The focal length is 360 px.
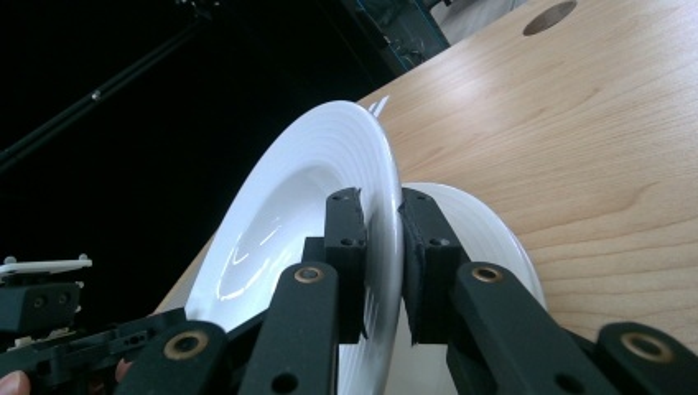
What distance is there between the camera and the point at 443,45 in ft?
6.342

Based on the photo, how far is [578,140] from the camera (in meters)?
0.210

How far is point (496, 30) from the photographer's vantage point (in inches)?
16.56

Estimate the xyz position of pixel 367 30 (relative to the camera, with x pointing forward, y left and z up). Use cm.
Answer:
(148.0, -8.1, 69.2)

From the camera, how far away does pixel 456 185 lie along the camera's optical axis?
259mm

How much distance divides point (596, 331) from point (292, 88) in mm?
1498

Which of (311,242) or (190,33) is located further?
(190,33)

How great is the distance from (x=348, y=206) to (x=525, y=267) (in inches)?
2.51

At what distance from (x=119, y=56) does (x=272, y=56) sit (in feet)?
1.770

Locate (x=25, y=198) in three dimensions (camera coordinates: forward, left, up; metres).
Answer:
(0.984, 0.894, -0.003)

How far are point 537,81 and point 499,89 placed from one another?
1.43 inches

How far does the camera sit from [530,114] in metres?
0.259

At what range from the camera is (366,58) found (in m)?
1.508

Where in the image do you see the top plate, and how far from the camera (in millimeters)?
(288, 190), 206 millimeters

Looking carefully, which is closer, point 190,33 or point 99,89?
point 99,89

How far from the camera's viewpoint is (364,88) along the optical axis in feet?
5.096

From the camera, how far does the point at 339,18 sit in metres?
1.426

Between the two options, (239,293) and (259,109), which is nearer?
(239,293)
